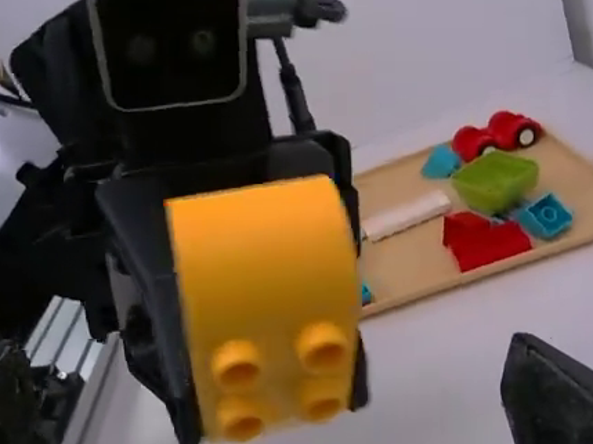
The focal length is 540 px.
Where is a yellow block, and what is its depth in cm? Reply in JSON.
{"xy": [264, 252], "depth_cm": 9.3}
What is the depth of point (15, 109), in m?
0.29
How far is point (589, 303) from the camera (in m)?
0.41
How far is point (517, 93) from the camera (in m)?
0.79
